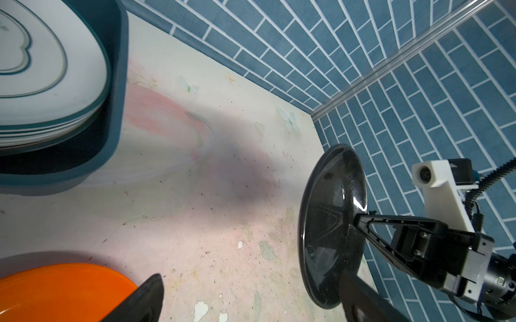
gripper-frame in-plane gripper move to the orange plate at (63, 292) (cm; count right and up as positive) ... (-15, -6)
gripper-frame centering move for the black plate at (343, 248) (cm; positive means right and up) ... (+10, -7)
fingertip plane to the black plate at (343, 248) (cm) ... 8
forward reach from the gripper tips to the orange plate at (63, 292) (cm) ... 3
